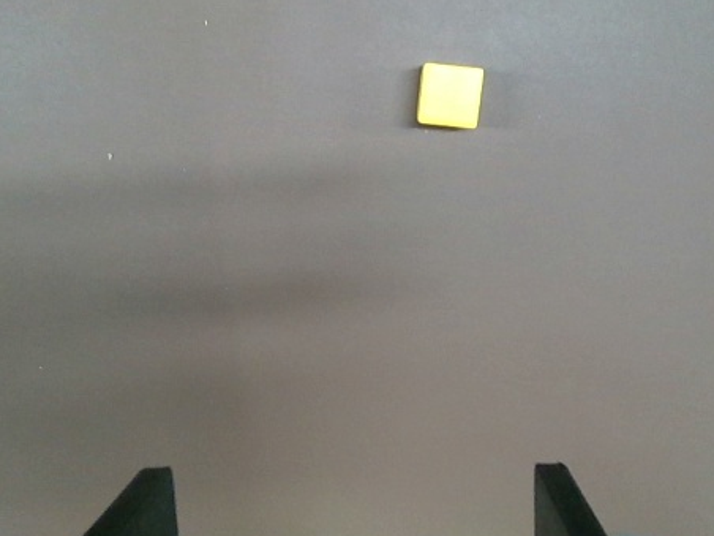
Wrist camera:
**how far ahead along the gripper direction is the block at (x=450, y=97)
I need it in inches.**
About 15.1 in

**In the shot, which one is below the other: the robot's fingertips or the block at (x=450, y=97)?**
The robot's fingertips

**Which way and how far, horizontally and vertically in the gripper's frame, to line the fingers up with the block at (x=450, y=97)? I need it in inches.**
2.4 in right; 5.9 in up

